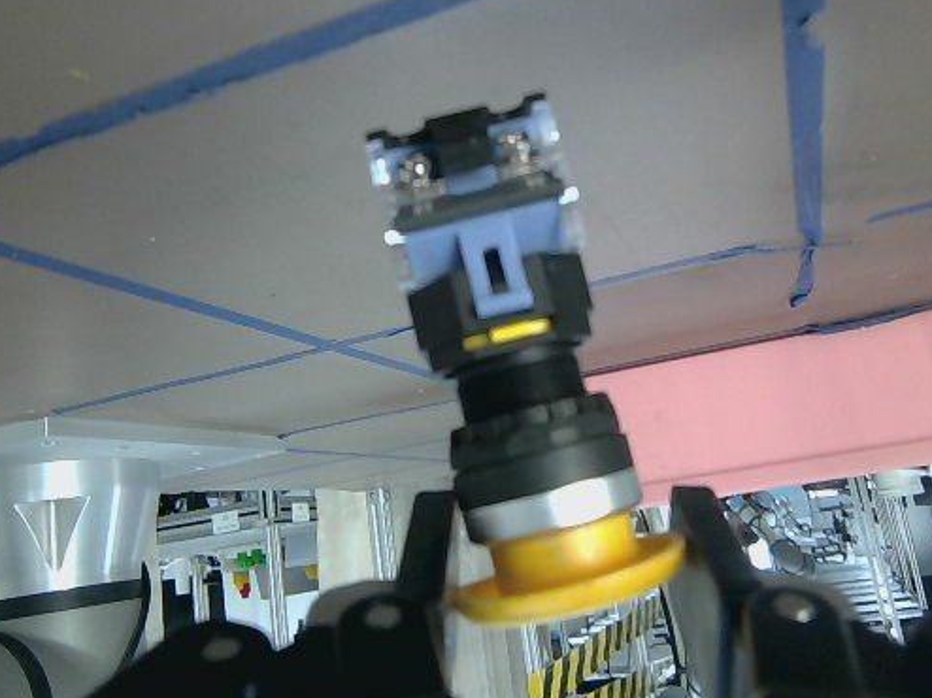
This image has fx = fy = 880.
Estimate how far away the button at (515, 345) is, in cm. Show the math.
Physical span ≈ 7.4 cm
Edges: (463, 110), (576, 616)
Span in the image = √((576 - 463)² + (616 - 110)²) = 518 px
Depth = focal length × physical span / span in the image = 880 × 7.4 / 518 = 12.6 cm
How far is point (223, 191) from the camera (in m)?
0.255
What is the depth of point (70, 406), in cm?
49.6
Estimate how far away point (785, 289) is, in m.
0.484
